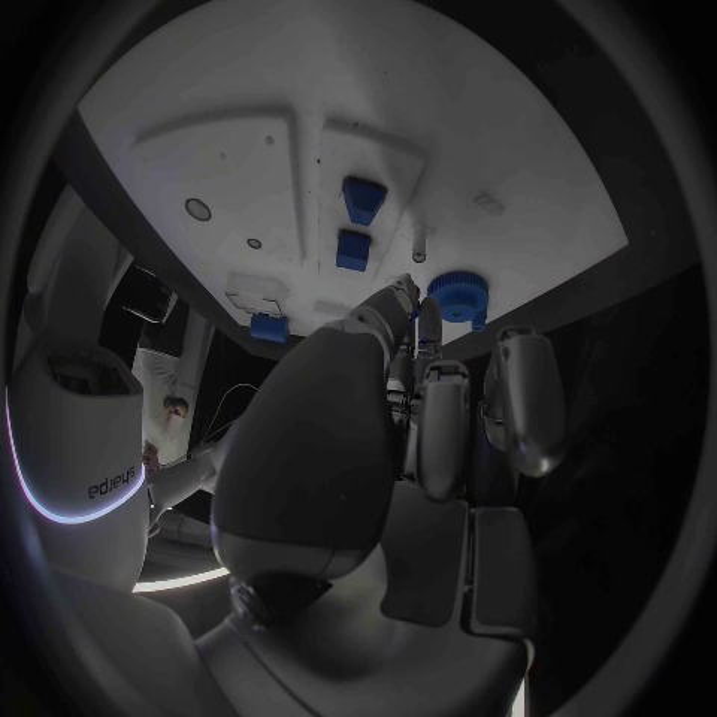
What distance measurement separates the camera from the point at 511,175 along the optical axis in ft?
0.241

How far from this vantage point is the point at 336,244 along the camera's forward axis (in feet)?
0.452

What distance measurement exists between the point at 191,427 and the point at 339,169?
1806 millimetres

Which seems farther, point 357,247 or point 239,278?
point 239,278

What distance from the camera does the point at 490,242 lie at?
12.0 centimetres

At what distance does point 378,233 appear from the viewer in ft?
0.409

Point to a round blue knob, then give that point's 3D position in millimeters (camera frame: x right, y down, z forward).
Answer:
(459, 293), at (85, -47, 163)

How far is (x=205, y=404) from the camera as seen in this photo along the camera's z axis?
4.108ft

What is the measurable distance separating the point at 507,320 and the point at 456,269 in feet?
0.378

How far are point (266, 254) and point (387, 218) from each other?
0.344ft

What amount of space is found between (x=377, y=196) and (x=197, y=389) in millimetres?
1773

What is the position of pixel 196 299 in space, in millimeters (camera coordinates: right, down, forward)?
(-297, -87, 285)

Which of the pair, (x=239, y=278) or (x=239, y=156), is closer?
(x=239, y=156)

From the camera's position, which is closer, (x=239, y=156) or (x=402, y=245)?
(x=239, y=156)

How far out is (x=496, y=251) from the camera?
125 mm

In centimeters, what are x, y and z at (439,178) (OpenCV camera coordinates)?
(4.2, -8.0, 9.0)

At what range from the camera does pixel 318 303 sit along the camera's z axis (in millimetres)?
241

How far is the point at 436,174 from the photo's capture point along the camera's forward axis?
0.088 meters
